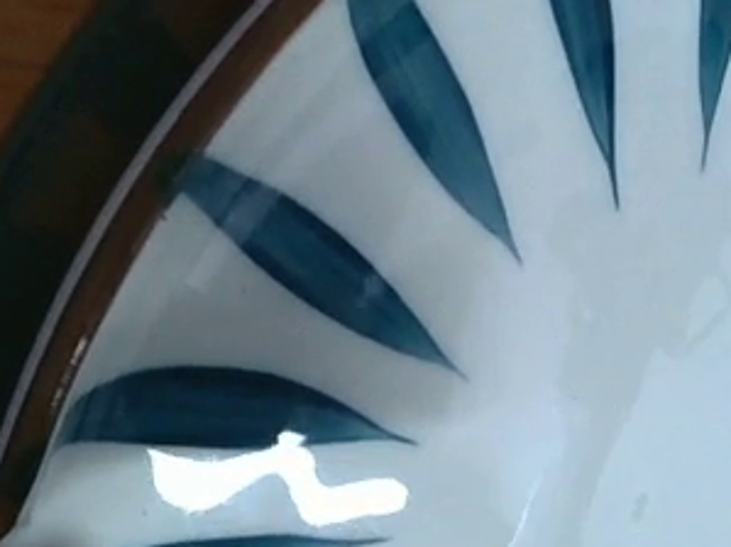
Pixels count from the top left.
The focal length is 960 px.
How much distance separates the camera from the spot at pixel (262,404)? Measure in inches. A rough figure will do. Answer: Approximately 4 inches
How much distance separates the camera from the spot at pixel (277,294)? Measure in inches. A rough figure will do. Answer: Approximately 4 inches
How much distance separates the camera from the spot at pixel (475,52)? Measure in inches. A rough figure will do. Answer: Approximately 4 inches
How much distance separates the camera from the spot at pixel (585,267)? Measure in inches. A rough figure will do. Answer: Approximately 5 inches
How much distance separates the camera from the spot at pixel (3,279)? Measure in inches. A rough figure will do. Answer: Approximately 3 inches
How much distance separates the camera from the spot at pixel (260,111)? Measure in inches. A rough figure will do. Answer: Approximately 3 inches
